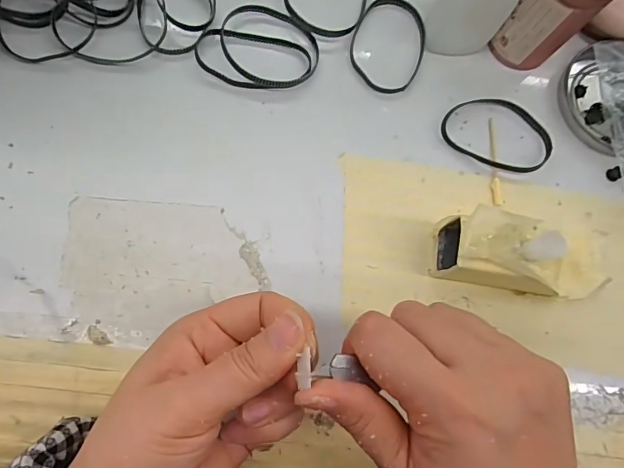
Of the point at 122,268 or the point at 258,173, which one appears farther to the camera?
the point at 258,173

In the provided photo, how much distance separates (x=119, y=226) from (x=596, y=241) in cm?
26.9

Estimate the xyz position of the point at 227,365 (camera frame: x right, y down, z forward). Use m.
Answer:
(-0.032, 0.050, 0.161)

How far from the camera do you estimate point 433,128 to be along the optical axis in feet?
0.997

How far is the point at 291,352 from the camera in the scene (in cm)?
16.4

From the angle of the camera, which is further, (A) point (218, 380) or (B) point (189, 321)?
(B) point (189, 321)

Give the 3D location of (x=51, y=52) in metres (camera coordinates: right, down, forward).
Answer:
(-0.162, -0.113, 0.263)

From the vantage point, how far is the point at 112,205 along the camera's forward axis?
0.818 feet

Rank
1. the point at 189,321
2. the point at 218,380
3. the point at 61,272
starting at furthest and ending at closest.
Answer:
the point at 61,272 → the point at 189,321 → the point at 218,380

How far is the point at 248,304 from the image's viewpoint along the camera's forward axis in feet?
0.633

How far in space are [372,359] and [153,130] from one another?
0.635 ft

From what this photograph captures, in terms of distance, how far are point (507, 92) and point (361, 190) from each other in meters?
0.125

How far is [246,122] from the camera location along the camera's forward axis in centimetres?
27.7

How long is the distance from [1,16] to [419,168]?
277mm

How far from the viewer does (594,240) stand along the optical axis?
0.267m

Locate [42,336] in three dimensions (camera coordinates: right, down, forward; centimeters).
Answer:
(-14.9, 5.7, 22.1)

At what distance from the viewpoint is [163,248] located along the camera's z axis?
248 millimetres

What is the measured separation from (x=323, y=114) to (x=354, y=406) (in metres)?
0.190

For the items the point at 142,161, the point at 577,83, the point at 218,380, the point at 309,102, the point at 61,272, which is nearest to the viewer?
the point at 218,380

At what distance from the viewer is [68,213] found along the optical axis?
243 mm

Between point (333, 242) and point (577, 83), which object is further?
point (577, 83)

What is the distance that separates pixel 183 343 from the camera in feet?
0.593

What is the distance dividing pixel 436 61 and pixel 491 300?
0.159 m
